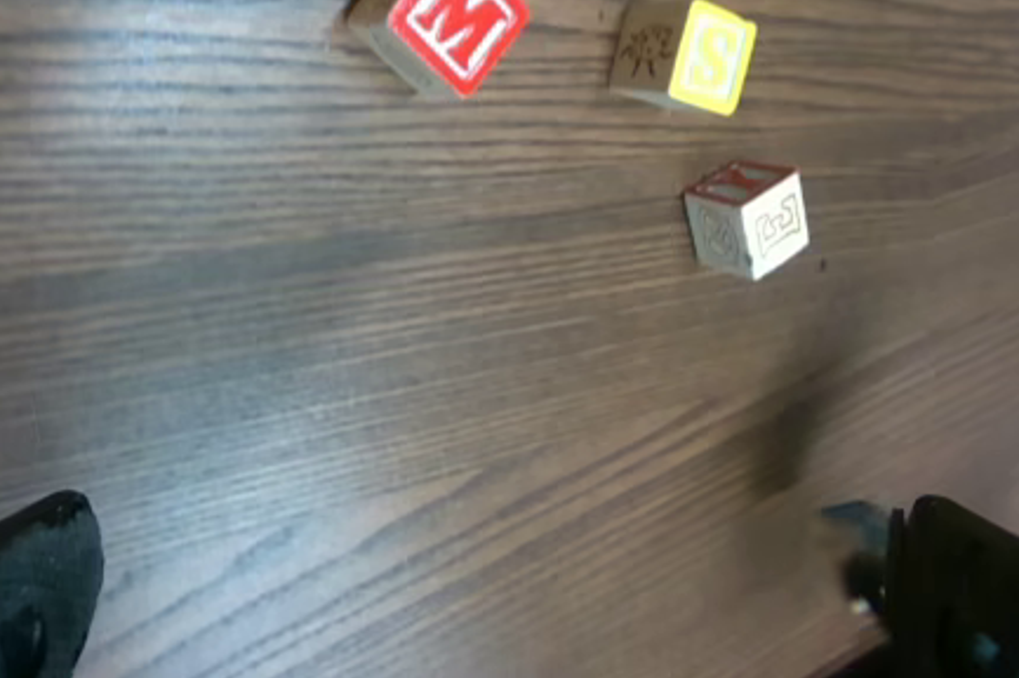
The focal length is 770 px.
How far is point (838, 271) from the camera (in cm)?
34.3
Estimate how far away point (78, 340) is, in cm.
19.8
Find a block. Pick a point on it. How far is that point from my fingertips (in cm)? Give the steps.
Where the fingertips would meet: pixel (478, 536), depth ≈ 9.5 cm
Block: pixel (683, 55), depth ≈ 23.0 cm
Forward = object depth − fingertip depth = 23.0 − 9.5 = 13.5 cm
Right of the fingertips ≈ 6.1 cm
Down from the fingertips ≈ -9.7 cm
Total distance = √(forward² + right² + down²) = √(13.5² + 6.1² + (-9.7)²) = 17.7 cm
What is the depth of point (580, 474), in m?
0.298
